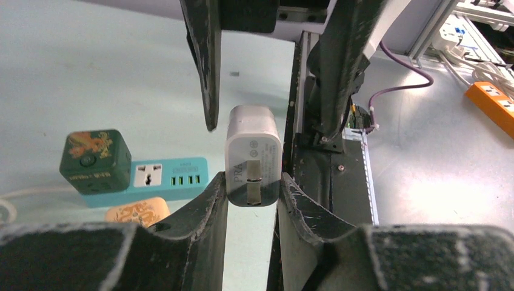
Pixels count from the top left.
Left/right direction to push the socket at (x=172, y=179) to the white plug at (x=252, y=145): right.
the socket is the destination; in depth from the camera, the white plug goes farther
